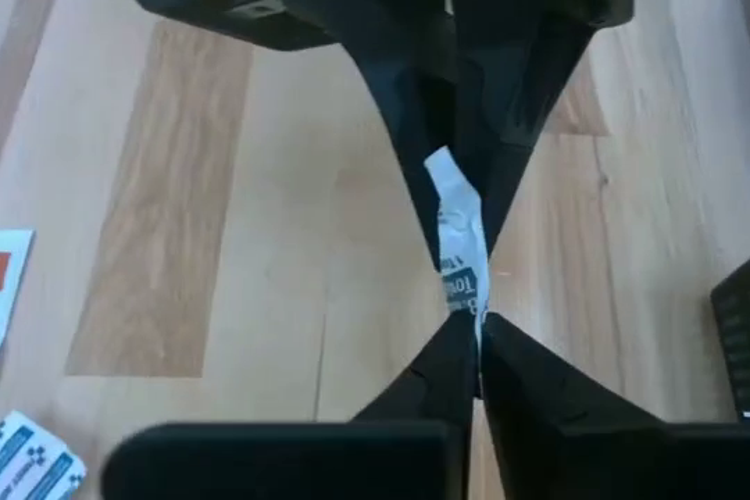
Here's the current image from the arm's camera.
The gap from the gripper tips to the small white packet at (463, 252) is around 2 centimetres.
